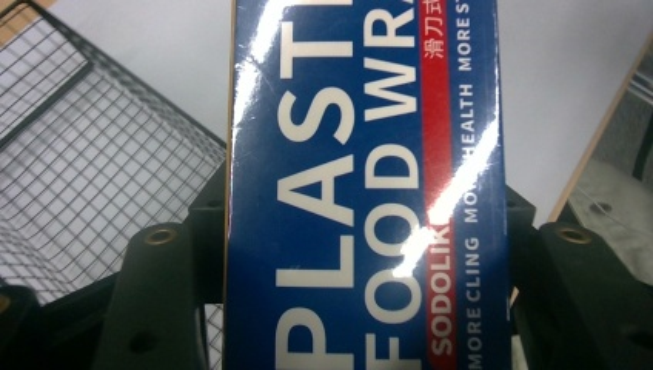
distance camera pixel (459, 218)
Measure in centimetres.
7.1
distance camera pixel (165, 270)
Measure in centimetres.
6.4
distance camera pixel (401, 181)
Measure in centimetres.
7.3
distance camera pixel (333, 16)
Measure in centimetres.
7.8
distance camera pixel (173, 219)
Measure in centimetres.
27.8
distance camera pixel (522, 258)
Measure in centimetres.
7.7
